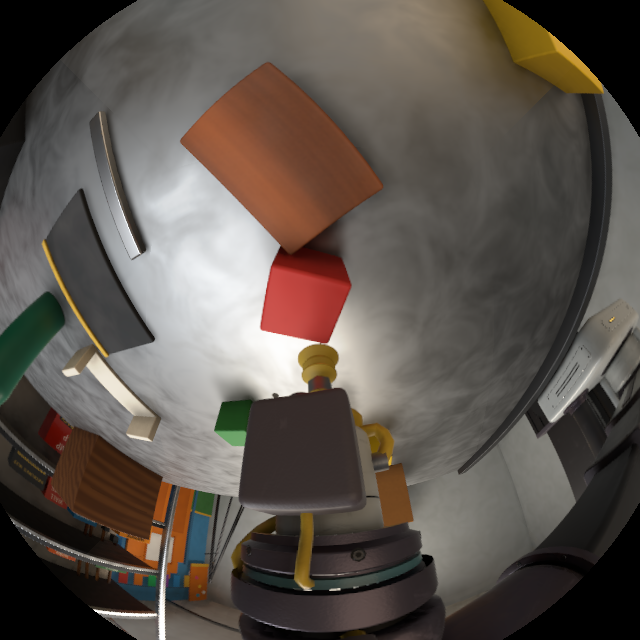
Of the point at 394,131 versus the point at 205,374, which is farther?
the point at 205,374

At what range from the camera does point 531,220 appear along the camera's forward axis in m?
0.112

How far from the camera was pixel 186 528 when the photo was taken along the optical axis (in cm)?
247.3

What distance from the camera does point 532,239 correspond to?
122 mm

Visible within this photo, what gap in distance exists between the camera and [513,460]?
2.698 m

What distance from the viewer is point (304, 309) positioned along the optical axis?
0.366 ft

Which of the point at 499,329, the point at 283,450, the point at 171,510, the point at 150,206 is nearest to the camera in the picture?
the point at 283,450

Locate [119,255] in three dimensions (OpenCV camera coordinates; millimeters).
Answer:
(-161, -52, 122)

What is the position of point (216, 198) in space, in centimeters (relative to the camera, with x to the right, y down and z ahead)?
(-6.3, -7.3, 11.0)

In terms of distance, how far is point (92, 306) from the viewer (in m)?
0.139

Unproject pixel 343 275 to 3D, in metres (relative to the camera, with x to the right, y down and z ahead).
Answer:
(0.012, -0.023, 0.110)

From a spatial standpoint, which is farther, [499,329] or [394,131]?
[499,329]

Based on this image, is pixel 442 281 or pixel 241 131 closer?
pixel 241 131

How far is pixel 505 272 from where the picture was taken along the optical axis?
5.58 inches

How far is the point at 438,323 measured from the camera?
0.170 meters

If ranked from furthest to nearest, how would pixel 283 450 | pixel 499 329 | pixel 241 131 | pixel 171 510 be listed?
pixel 171 510, pixel 499 329, pixel 241 131, pixel 283 450

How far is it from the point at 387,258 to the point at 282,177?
0.275 ft

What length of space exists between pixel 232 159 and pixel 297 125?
0.111 ft

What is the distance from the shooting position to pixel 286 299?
108 mm

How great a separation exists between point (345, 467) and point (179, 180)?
163 millimetres

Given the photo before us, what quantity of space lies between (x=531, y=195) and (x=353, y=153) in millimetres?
159

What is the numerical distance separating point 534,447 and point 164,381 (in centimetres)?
500.5

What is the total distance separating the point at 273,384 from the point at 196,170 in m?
0.190
